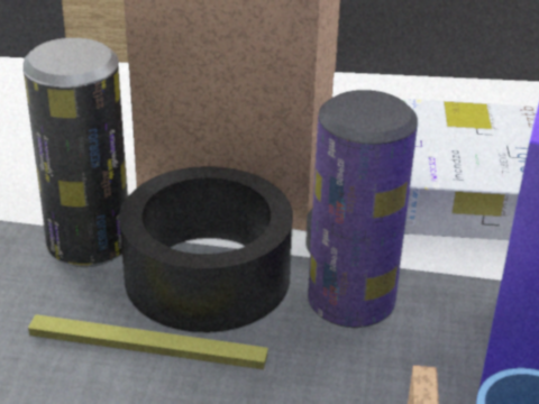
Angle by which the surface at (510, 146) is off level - 0 deg
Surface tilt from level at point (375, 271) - 90 deg
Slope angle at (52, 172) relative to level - 90 deg
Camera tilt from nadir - 55 deg
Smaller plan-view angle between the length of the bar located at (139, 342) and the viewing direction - 80 deg
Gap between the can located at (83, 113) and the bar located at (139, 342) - 2 inches
